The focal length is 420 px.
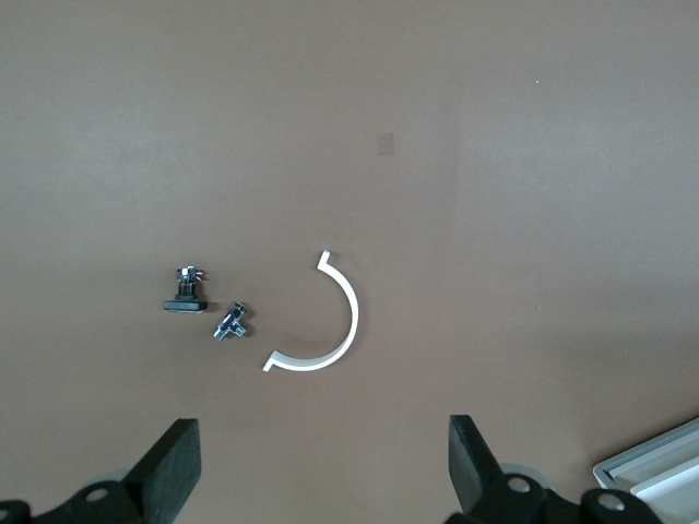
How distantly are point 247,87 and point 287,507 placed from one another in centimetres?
62.8

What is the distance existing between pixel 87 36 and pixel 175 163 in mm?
201

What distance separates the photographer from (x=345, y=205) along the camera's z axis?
58.8cm

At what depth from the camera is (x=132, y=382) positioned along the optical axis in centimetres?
64.1

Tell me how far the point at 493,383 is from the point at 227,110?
539mm

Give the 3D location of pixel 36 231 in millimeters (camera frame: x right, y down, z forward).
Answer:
(-462, -51, 612)

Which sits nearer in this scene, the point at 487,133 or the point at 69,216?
the point at 487,133

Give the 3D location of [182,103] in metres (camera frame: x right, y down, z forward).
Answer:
(-0.233, -0.224, 0.576)

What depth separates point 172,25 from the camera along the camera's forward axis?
56.1cm

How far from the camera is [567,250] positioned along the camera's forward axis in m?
0.584

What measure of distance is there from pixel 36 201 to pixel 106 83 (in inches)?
7.83

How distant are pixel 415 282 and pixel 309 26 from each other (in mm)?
371

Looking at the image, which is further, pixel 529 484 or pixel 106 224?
pixel 106 224

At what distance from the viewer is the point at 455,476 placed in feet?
0.451

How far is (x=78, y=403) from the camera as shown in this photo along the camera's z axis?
65.0 centimetres

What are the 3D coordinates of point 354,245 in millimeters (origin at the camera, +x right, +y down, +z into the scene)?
(2, -30, 596)

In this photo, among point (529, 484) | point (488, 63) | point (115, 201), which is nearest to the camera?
point (529, 484)

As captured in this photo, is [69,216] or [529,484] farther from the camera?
[69,216]

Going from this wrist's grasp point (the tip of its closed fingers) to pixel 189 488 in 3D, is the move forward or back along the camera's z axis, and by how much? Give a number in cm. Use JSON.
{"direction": "back", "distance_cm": 2.2}

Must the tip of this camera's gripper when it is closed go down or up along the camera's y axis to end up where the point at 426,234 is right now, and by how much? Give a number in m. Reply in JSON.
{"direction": "up", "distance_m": 0.108}

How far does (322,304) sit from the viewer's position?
61.1 centimetres

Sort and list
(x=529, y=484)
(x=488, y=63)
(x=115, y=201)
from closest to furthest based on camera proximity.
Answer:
(x=529, y=484) → (x=488, y=63) → (x=115, y=201)

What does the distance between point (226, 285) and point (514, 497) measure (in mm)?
559

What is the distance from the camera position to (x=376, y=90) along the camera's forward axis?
22.15 inches

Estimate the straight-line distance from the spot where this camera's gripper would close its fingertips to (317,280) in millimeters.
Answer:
445

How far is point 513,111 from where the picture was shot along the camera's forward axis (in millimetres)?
559

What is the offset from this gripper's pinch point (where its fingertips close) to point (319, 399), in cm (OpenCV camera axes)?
(-4.0, 13.6, 46.8)
